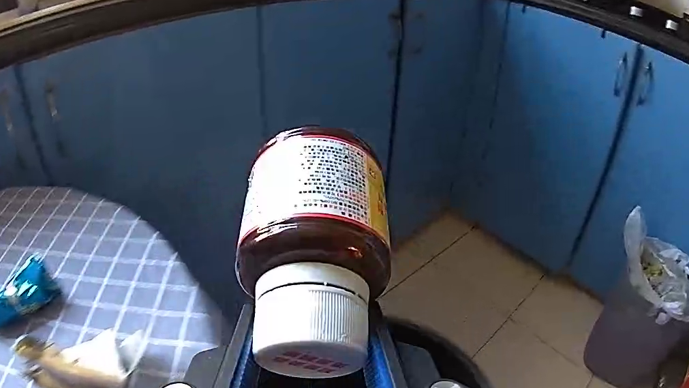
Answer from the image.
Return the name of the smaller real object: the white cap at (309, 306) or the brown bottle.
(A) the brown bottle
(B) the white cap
(B) the white cap
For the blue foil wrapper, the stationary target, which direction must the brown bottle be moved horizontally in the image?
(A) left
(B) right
(A) left
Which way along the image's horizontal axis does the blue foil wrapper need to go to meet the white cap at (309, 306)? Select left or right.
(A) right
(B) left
(A) right
